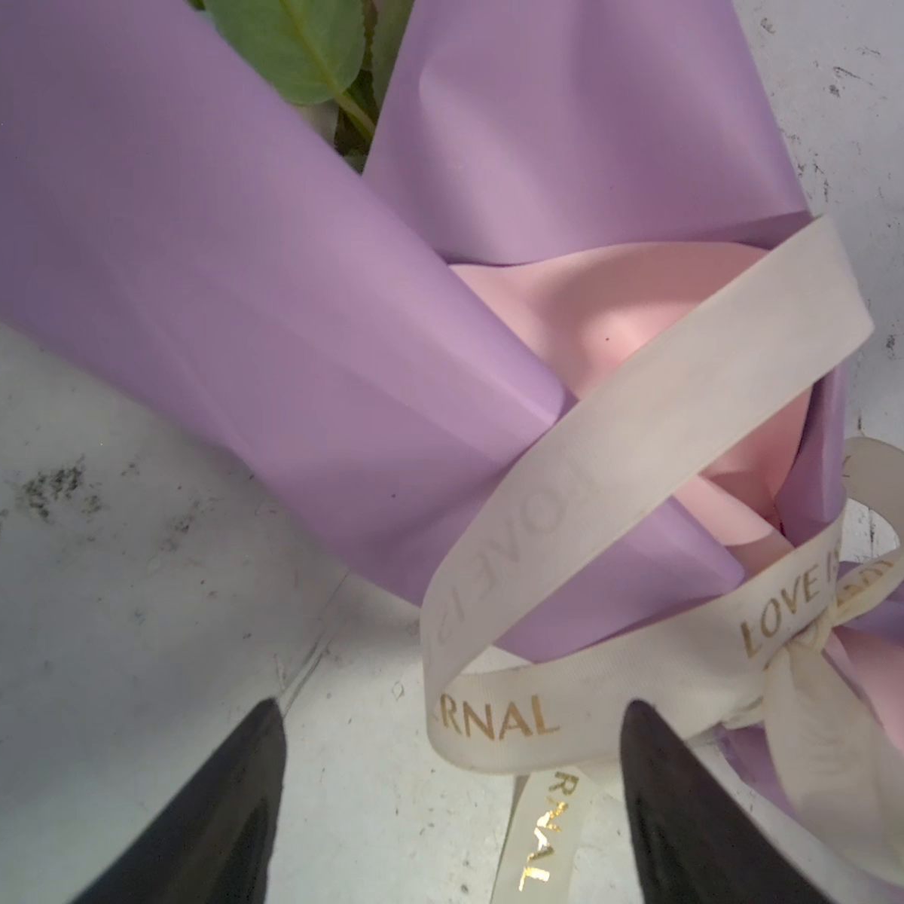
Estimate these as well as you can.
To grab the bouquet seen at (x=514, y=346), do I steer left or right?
right
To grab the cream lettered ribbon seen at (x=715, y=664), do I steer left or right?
right
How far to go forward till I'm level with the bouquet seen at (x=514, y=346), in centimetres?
4.4 cm
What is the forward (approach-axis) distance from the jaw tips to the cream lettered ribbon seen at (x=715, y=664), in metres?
0.029 m
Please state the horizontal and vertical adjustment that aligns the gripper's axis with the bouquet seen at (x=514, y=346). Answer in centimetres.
1.3 cm to the right / 5.7 cm up
